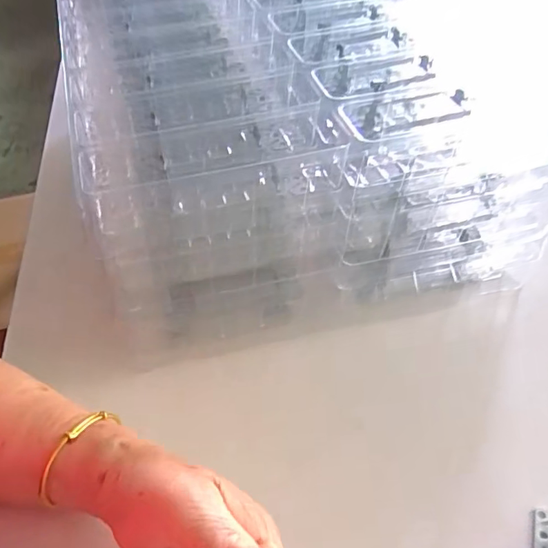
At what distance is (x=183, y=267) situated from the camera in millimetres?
339

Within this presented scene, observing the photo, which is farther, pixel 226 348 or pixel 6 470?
pixel 226 348

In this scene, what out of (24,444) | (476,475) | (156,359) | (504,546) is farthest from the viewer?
(156,359)

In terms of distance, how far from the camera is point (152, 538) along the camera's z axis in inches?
8.14

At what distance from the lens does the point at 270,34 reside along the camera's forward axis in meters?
0.411

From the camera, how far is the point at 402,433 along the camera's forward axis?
33.8cm

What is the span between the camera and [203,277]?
0.350 meters

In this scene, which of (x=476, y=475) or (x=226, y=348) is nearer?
(x=476, y=475)

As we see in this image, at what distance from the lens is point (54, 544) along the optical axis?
261 millimetres

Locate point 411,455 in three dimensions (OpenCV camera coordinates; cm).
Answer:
(9.4, 12.7, 32.9)

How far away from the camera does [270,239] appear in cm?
34.3

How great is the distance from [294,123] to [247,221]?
8.9cm

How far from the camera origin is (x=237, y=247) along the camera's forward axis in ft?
1.128

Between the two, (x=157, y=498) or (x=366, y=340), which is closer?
(x=157, y=498)

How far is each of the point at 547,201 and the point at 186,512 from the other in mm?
346

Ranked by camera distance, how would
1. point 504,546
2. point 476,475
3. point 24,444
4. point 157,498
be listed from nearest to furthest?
point 157,498 → point 24,444 → point 504,546 → point 476,475

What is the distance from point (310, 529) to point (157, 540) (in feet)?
0.402

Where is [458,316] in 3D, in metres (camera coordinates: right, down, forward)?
(0.149, 0.038, 0.409)

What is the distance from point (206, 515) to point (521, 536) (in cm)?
21.4

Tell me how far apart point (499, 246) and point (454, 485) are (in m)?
0.191

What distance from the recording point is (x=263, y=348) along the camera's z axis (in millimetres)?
382

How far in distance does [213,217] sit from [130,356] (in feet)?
0.446

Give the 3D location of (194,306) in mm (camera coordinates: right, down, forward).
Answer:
(-62, 26, 362)
